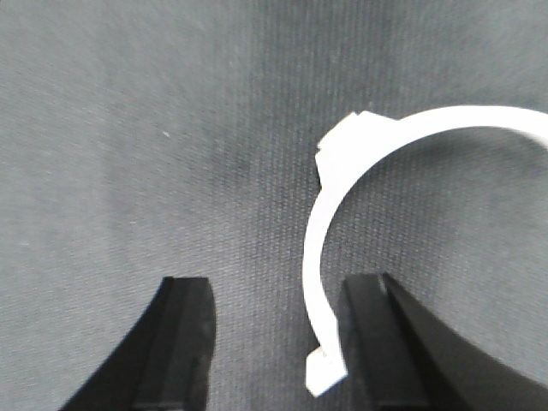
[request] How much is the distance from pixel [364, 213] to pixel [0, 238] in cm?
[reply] 18.4 centimetres
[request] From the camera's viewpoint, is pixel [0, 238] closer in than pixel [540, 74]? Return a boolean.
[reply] false
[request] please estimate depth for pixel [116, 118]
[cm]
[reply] 19.8 centimetres
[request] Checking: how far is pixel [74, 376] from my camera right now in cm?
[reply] 22.6 centimetres
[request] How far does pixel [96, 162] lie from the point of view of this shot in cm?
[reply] 20.3 centimetres
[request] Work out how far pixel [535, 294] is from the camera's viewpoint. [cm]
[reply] 17.8 centimetres
